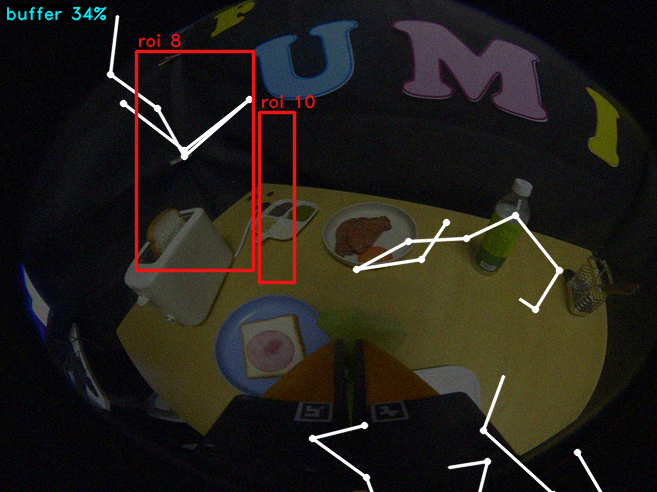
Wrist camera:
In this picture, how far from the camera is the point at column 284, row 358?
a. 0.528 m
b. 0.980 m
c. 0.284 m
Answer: c
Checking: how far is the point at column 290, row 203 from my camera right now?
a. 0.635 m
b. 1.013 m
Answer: a
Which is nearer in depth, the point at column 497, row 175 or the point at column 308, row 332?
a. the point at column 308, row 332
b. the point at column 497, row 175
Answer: a
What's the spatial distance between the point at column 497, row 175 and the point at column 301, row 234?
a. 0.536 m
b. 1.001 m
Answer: a
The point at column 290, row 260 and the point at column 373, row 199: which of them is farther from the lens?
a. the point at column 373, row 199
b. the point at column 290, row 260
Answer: a
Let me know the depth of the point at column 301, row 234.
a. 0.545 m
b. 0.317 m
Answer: a
